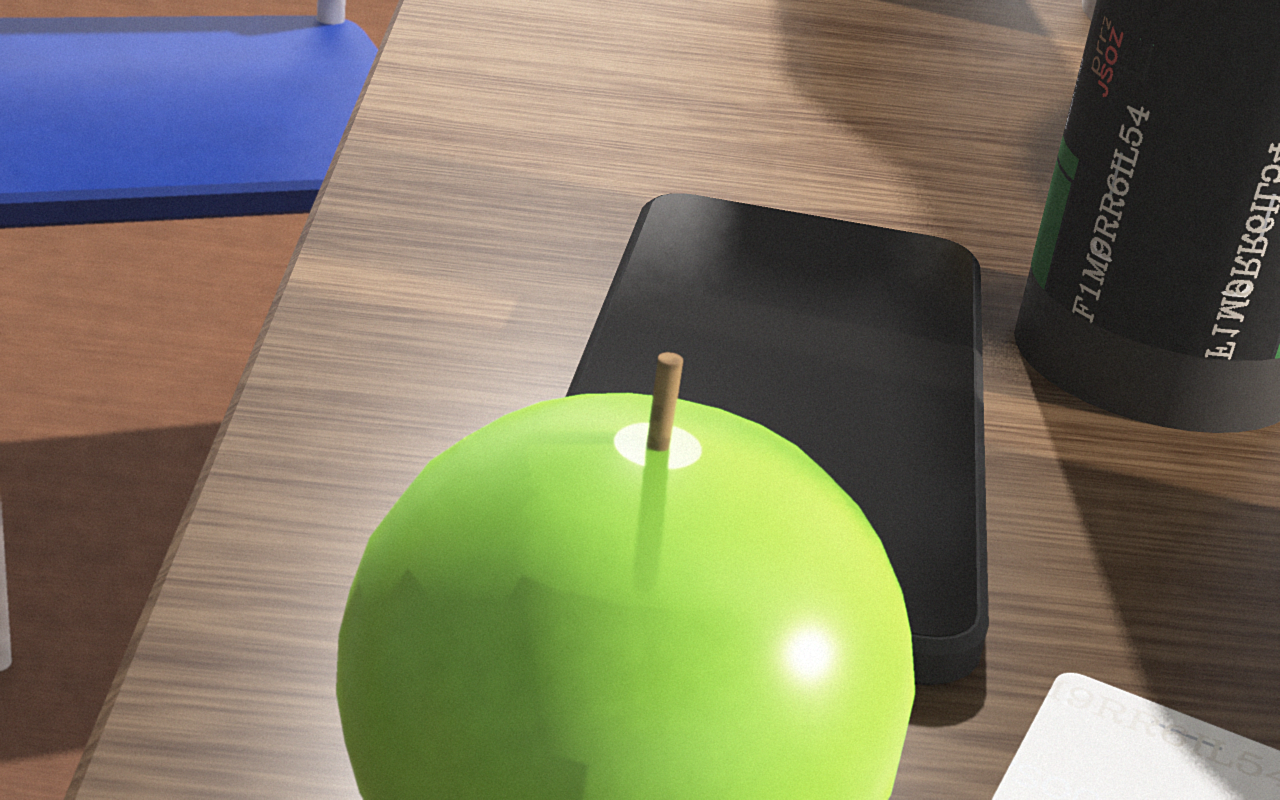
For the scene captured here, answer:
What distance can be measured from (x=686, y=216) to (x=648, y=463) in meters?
0.185

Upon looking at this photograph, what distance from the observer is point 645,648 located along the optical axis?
169 millimetres

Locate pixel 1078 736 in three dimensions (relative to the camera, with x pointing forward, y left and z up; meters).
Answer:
(0.244, -0.059, -0.045)

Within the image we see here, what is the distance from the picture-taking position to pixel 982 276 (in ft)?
1.226

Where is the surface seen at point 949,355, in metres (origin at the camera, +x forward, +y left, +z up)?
(0.322, -0.055, 0.008)

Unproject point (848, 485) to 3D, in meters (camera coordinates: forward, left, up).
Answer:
(0.279, -0.032, -0.013)

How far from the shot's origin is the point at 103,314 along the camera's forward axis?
7.180 ft

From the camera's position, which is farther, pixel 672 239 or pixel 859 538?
pixel 672 239

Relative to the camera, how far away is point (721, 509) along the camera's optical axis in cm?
17.8

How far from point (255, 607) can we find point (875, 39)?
0.312 m

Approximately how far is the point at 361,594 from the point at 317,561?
7.4 cm

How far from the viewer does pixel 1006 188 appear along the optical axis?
0.419m

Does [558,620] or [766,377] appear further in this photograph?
[766,377]

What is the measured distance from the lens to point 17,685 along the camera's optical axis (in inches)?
62.48

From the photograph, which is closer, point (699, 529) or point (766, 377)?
point (699, 529)

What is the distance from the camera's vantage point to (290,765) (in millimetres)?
222

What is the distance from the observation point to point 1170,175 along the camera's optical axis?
306 millimetres

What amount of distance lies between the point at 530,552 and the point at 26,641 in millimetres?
1578

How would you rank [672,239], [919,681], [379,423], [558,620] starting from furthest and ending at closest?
[672,239]
[379,423]
[919,681]
[558,620]

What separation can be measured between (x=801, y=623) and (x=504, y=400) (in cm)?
13.8

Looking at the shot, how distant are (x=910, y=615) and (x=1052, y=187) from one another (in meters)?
0.115

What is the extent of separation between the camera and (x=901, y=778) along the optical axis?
0.233m

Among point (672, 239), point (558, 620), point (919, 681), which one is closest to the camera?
point (558, 620)
